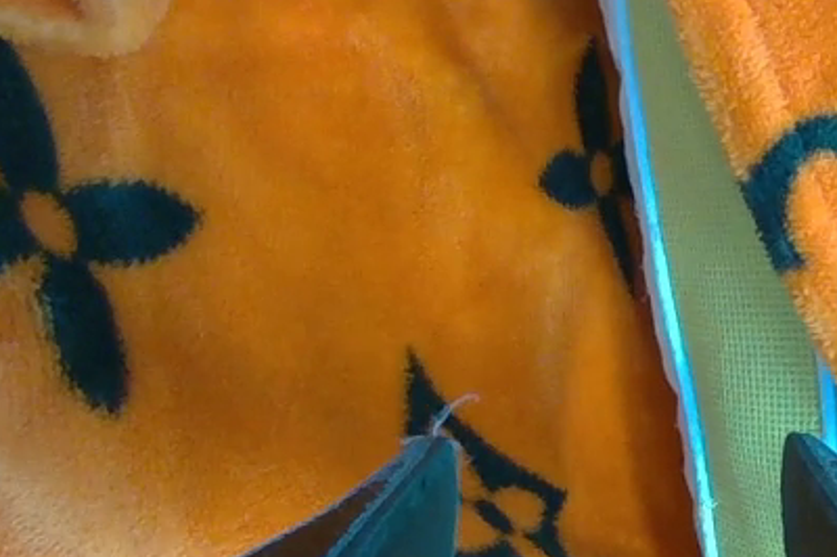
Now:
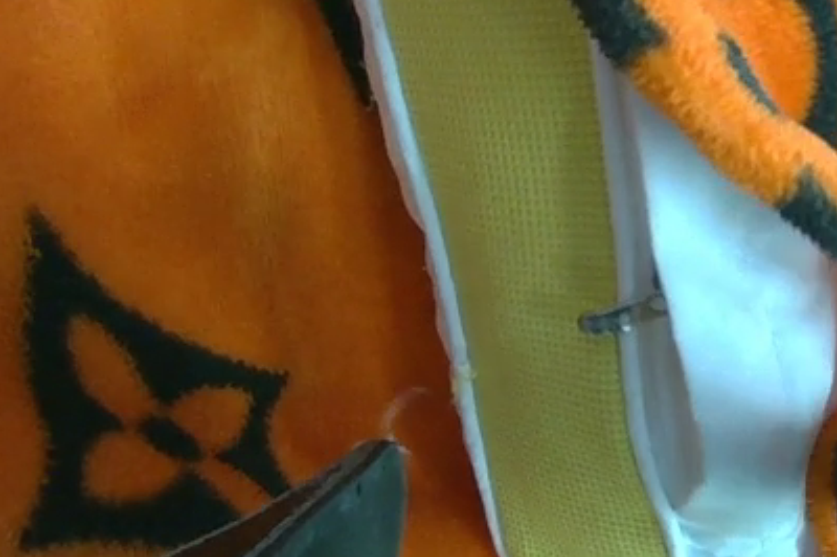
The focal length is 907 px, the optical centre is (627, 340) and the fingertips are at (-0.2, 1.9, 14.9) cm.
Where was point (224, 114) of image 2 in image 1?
[530, 297]
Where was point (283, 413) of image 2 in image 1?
[565, 520]
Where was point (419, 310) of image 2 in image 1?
[669, 461]
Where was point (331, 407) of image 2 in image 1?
[601, 524]
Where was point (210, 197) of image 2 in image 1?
[516, 353]
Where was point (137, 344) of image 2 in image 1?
[470, 448]
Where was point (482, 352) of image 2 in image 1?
[719, 485]
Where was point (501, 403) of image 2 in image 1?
[735, 527]
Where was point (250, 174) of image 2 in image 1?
[543, 340]
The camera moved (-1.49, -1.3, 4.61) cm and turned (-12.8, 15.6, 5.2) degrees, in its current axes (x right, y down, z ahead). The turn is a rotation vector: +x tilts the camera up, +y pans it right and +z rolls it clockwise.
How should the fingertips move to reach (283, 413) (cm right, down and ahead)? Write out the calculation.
Match in image 1: (565, 520)
Lens distortion: small
Without the rotation = (565, 520) rotated by (12.8, -15.6, -5.2) degrees = (317, 335)
Shift in y = 335 - 413 = -78 px
Pixels from centre = 335 - 340 = -5 px
Depth = (focal length · move down - pixels from centre · move ahead) / shift = (907 · (-1.3) - (-5) · 4.61) / (-78) = (-1179.1 - (-23.05)) / (-78) = -1156.05 / (-78) = 14.8 cm
Right of the camera = (x - centre x) · depth / focal length = (283 - 627) · 14.8 / 907 = -5.6 cm
Down from the camera = (y - centre y) · depth / focal length = (413 - 340) · 14.8 / 907 = 1.2 cm
Offset = (right, down, depth) - fingertips = (-5.6, 1.2, 14.8) - (-0.2, 1.9, 14.9) = (-5.4, -0.7, -0.1) cm
Would the fingertips close on that exact spot? no
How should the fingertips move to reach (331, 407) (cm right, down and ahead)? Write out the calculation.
Match in image 1: (601, 524)
Lens distortion: small
Without the rotation = (601, 524) rotated by (12.8, -15.6, -5.2) degrees = (356, 335)
Shift in y = 335 - 407 = -72 px
Pixels from centre = 335 - 340 = -5 px
Depth = (focal length · move down - pixels from centre · move ahead) / shift = (907 · (-1.3) - (-5) · 4.61) / (-72) = (-1179.1 - (-23.05)) / (-72) = -1156.05 / (-72) = 16.1 cm
Right of the camera = (x - centre x) · depth / focal length = (331 - 627) · 16.1 / 907 = -5.3 cm
Down from the camera = (y - centre y) · depth / focal length = (407 - 340) · 16.1 / 907 = 1.2 cm
Offset = (right, down, depth) - fingertips = (-5.3, 1.2, 16.1) - (-0.2, 1.9, 14.9) = (-5.1, -0.7, 1.2) cm
Would the fingertips close on that exact spot? no
